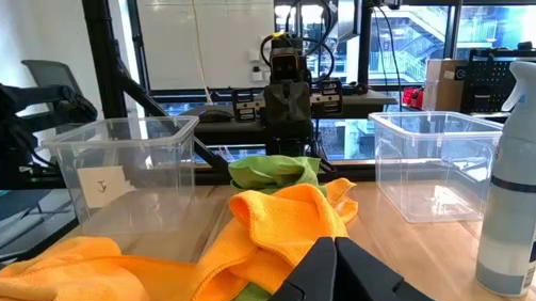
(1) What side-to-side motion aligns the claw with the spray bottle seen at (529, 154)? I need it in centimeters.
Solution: 20.4 centimeters to the right, roughly.
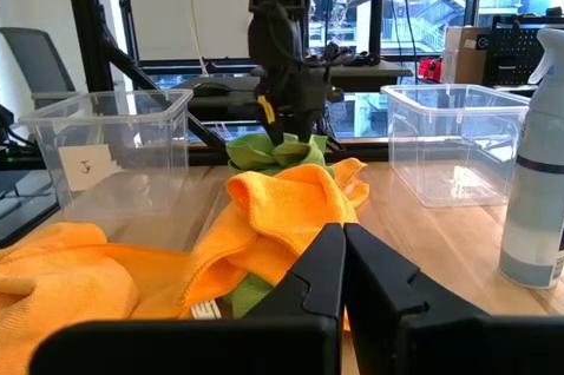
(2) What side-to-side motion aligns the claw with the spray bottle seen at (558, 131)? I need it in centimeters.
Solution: 20.4 centimeters to the right, roughly.
